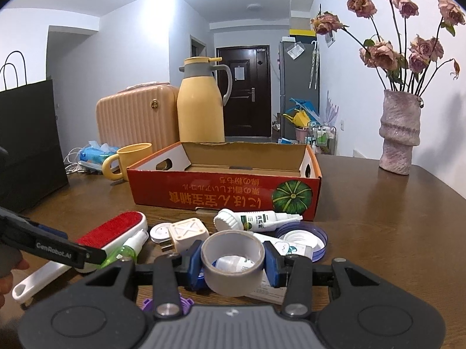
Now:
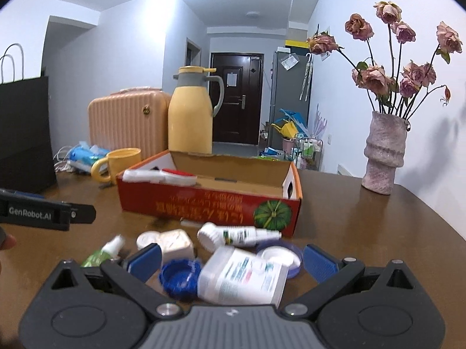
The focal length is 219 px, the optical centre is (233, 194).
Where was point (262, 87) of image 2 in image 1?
[270, 78]
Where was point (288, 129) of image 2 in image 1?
[300, 118]
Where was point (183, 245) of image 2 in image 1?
[198, 232]
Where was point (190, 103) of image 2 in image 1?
[198, 94]
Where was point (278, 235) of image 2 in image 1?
[299, 218]
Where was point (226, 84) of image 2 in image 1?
[234, 77]
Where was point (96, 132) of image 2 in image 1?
[105, 130]
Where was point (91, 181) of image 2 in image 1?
[103, 179]
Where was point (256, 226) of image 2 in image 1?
[276, 210]
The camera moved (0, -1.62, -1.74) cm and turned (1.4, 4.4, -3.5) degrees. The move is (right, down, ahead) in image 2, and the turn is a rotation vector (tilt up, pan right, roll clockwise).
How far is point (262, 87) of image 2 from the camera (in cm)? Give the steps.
Same point in image 1: (270, 78)
Lens distortion: too large to triangulate
Depth by eye ≈ 430.8 cm
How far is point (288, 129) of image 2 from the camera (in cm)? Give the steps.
Same point in image 1: (300, 118)
Lens distortion: too large to triangulate
Depth by eye ≈ 263.0 cm
